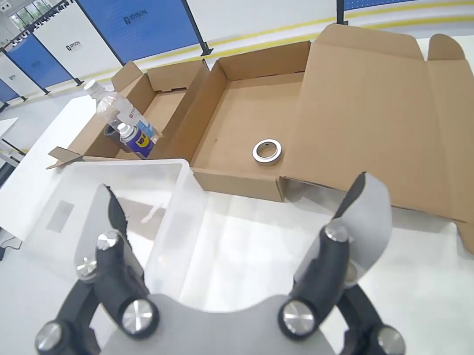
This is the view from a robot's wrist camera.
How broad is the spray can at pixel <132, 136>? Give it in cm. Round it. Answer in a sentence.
The span of the spray can at pixel <132, 136> from edge to edge is 4 centimeters.
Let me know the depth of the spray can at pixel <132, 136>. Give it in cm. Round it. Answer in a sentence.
The estimated depth of the spray can at pixel <132, 136> from the camera is 40 centimeters.
